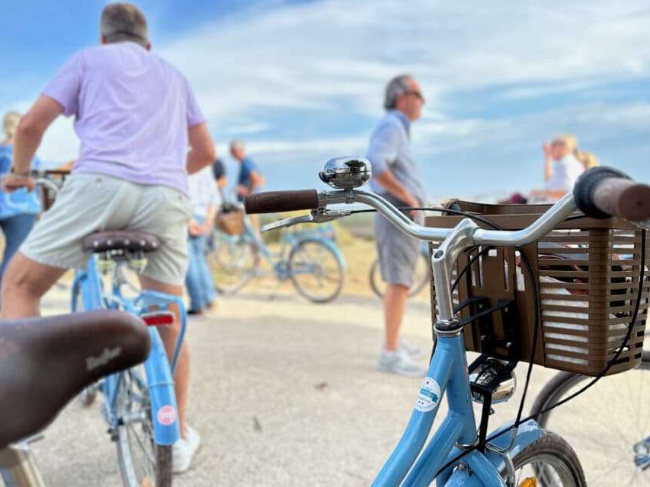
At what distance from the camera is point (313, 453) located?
315 centimetres

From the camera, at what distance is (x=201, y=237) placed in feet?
21.8

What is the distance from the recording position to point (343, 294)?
8498mm

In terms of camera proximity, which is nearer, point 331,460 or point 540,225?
point 540,225

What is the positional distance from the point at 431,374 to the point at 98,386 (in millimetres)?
2640

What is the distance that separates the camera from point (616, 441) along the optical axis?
312 centimetres

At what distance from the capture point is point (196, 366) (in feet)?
15.5

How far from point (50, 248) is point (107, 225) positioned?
0.82ft

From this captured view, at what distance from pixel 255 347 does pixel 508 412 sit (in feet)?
7.69

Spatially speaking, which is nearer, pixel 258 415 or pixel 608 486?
pixel 608 486

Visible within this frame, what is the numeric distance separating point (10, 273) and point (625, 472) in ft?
8.76

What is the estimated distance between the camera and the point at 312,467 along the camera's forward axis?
9.81 ft

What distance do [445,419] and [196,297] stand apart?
5.44 meters

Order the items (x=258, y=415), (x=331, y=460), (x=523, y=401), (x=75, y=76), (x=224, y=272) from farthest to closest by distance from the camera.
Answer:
(x=224, y=272), (x=258, y=415), (x=331, y=460), (x=75, y=76), (x=523, y=401)

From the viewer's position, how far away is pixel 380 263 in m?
4.21

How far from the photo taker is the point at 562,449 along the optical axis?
173 cm

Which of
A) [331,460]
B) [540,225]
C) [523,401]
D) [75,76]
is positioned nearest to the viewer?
[540,225]

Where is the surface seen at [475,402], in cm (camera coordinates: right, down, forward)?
(36, 38, 152)

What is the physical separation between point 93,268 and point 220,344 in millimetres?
2636

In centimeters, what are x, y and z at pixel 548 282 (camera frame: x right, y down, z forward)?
(48, 8, 135)

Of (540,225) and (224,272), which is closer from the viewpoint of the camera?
(540,225)

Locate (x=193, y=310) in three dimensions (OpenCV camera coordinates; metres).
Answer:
(-1.38, 0.71, 6.67)

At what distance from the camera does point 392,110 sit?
4331 mm
